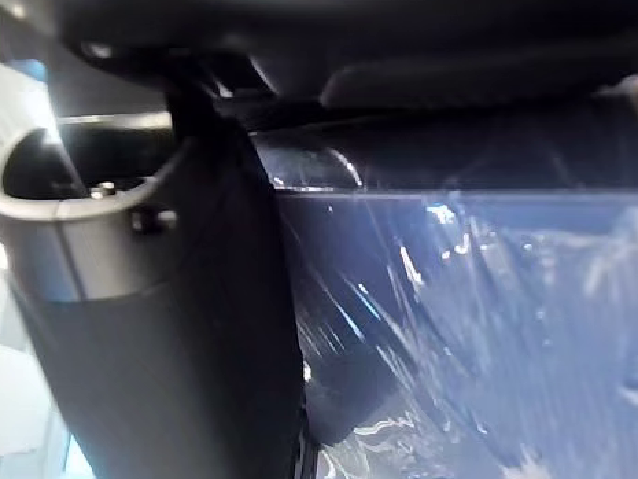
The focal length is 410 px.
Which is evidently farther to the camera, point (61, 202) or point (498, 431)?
point (498, 431)

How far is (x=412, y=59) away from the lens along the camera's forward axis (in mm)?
51

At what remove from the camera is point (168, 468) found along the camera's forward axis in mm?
61

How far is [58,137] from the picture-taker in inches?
2.23

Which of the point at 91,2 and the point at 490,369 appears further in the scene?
the point at 490,369

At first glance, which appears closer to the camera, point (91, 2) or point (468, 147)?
point (91, 2)

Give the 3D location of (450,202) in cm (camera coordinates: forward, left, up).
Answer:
(6.1, -2.0, 0.6)

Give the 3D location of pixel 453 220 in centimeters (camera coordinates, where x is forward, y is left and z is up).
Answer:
(6.2, -2.1, 0.3)

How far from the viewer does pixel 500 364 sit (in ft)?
0.216

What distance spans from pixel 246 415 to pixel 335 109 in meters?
0.048

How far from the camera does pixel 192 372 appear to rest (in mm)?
57

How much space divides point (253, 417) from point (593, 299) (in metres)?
0.053

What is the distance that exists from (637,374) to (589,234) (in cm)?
2.3

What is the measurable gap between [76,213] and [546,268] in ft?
0.195

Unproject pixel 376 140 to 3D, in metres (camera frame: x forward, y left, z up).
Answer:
(0.074, -0.010, 0.018)

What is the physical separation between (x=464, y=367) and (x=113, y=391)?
2.13 inches

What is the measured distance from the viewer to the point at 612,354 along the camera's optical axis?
0.057m

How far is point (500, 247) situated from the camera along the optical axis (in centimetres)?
5.9

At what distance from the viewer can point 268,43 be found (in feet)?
0.165

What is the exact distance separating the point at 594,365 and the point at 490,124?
42 mm

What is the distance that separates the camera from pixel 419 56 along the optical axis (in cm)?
5.1
